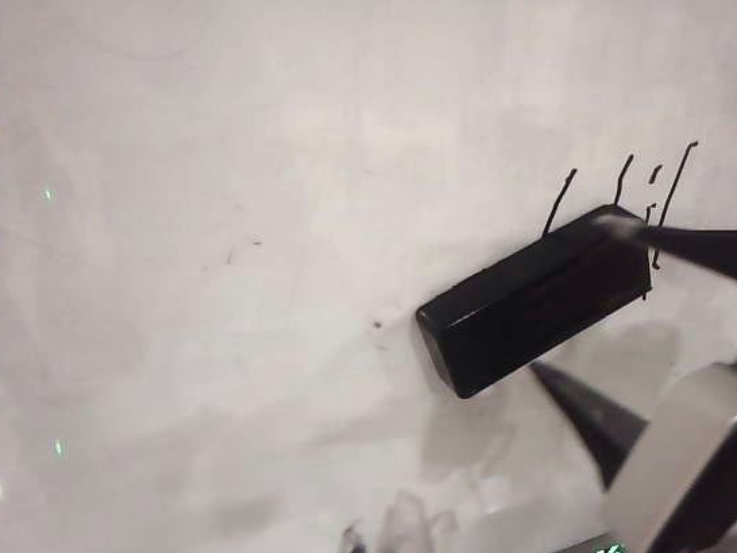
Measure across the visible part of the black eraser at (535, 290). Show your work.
Actual size ≈ 5.4 cm
Edges: (514, 254), (565, 340)
Size in pixels = √((565 − 514)² + (340 − 254)²) = 100 px
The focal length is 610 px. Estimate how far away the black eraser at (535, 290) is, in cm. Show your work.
Distance from the camera = focal length × actual size ÷ size in pixels = 610 × 5.4 ÷ 100 = 32.9 cm
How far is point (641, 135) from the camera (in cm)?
33.1
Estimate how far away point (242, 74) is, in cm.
23.5
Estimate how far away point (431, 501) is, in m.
0.382
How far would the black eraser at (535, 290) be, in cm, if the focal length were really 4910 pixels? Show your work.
Distance from the camera = focal length × actual size ÷ size in pixels = 4910 × 5.4 ÷ 100 = 265.1 cm
